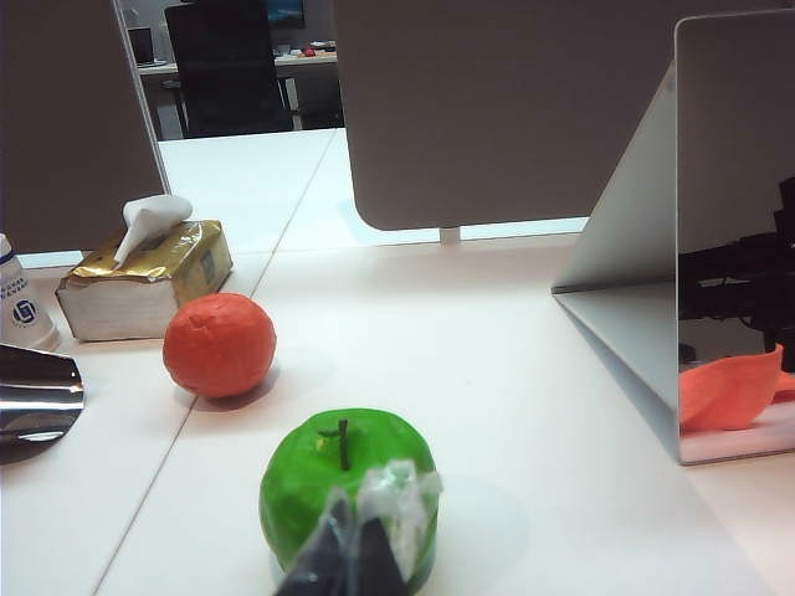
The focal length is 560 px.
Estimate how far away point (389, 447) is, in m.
0.245
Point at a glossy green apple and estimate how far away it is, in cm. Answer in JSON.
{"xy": [337, 477], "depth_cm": 23.6}
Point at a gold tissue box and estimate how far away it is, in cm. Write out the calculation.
Location: (143, 286)
Edge pixels: (62, 310), (232, 263)
Size in pixels = √((232 − 62)² + (310 − 263)²) = 176 px
Actual size ≈ 15.8 cm
Depth = focal length × actual size / size in pixels = 560 × 15.8 / 176 = 50.3 cm
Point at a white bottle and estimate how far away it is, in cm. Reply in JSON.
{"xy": [19, 312], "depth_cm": 45.9}
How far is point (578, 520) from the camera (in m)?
0.287
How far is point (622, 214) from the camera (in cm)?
38.4
